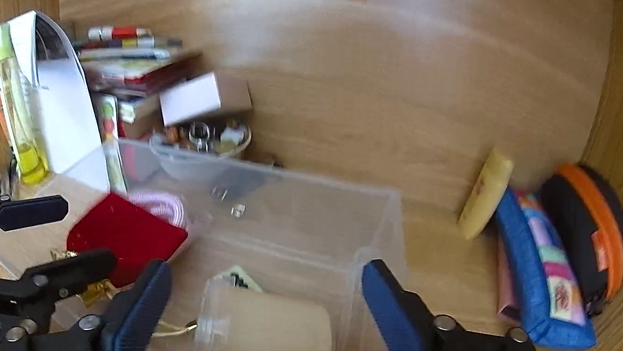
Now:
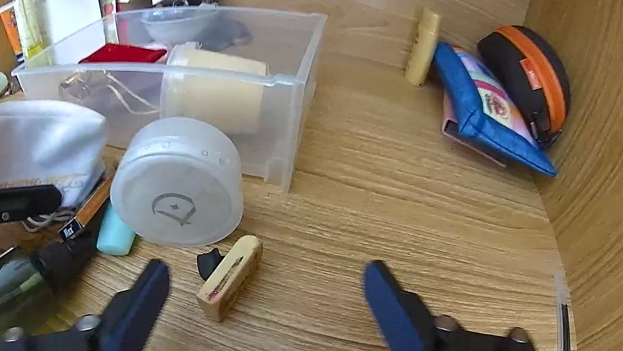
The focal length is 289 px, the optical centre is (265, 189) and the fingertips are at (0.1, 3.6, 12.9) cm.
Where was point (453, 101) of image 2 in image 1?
[518, 287]
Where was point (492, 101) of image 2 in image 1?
[560, 295]
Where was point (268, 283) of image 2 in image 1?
out of view
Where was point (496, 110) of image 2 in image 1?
[561, 305]
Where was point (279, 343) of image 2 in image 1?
out of view
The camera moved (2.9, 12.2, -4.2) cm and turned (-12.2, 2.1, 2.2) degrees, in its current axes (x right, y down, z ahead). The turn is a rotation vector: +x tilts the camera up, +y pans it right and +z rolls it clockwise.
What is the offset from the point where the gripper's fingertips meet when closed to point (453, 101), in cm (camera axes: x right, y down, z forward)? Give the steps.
Same point in image 1: (518, 287)
Lens distortion: too large to triangulate
Depth ≈ 21.6 cm
Right of the camera ≈ 17.4 cm
Down from the camera ≈ -8.1 cm
From the fingertips = (right, down, depth) − fingertips = (17.4, -8.1, 21.6) − (0.1, 3.6, 12.9) = (17.3, -11.7, 8.7) cm
Would the fingertips close on that exact spot? no
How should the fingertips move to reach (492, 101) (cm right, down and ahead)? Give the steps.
Same point in image 1: (560, 295)
Lens distortion: too large to triangulate
Depth ≈ 18.6 cm
Right of the camera ≈ 20.0 cm
Down from the camera ≈ -7.7 cm
From the fingertips = (right, down, depth) − fingertips = (20.0, -7.7, 18.6) − (0.1, 3.6, 12.9) = (19.9, -11.3, 5.7) cm
Would the fingertips close on that exact spot? no
